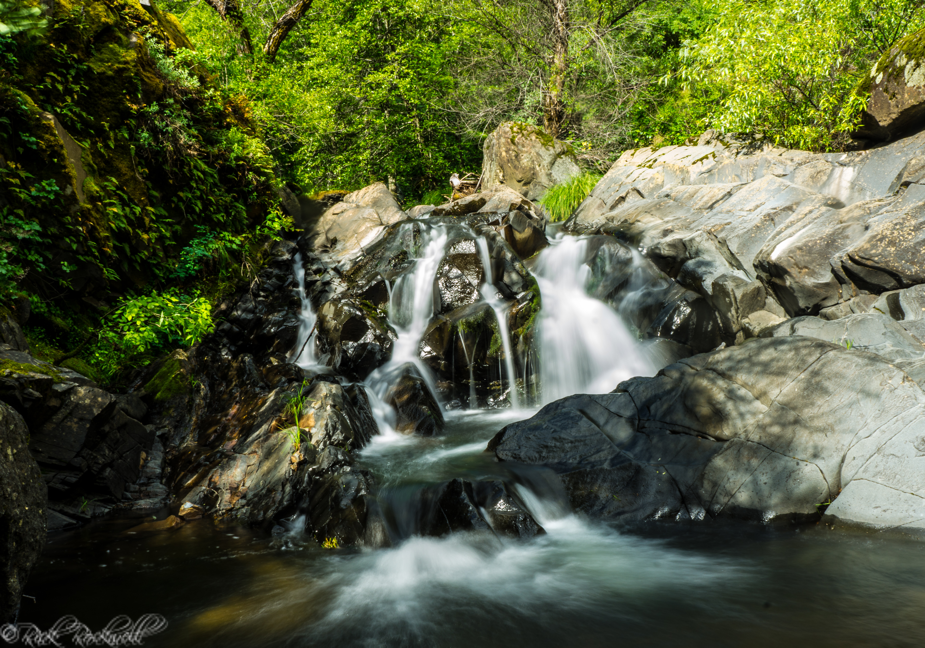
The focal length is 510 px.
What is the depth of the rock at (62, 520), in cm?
514.5
